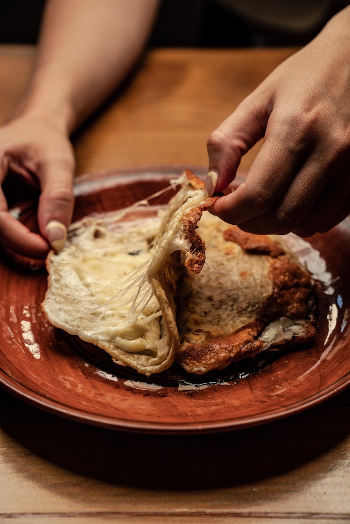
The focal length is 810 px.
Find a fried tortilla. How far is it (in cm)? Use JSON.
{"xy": [178, 288], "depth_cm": 51.7}
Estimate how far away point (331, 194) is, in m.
0.482
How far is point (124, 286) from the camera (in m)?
0.511
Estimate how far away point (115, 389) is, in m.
0.461
